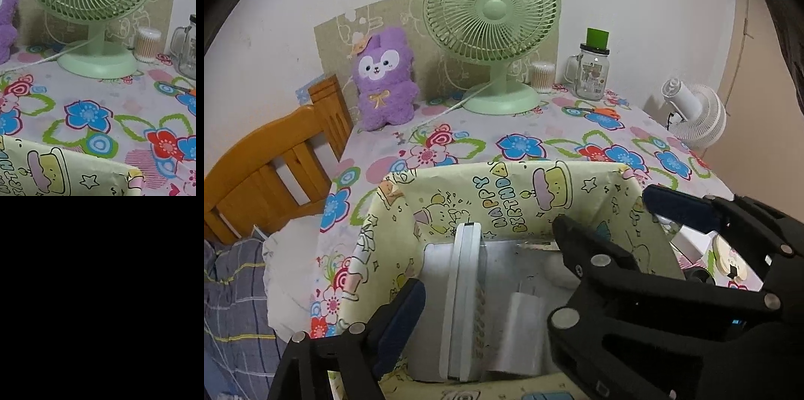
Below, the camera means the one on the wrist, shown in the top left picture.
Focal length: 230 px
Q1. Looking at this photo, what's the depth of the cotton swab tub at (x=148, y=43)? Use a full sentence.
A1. Relative to the camera, the cotton swab tub at (x=148, y=43) sits at a depth of 21 inches.

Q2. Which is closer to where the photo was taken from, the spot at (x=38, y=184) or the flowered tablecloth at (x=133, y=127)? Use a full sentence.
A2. Of the spot at (x=38, y=184) and the flowered tablecloth at (x=133, y=127), nearest the camera position is the spot at (x=38, y=184).

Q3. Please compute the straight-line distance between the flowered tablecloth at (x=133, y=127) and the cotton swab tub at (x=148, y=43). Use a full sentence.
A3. The segment joining the flowered tablecloth at (x=133, y=127) and the cotton swab tub at (x=148, y=43) has a length of 10 inches.

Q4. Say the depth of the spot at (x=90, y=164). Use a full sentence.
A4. Relative to the camera, the spot at (x=90, y=164) sits at a depth of 6 inches.

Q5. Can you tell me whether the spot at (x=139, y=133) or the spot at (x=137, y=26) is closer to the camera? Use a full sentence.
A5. Looking at the spot at (x=139, y=133) and the spot at (x=137, y=26), the camera sits closer to the spot at (x=139, y=133).

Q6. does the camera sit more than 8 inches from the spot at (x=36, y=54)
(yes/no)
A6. Yes.

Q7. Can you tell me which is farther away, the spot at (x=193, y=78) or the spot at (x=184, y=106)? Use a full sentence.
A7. Of the pair the spot at (x=193, y=78) and the spot at (x=184, y=106), the one farther out is the spot at (x=193, y=78).

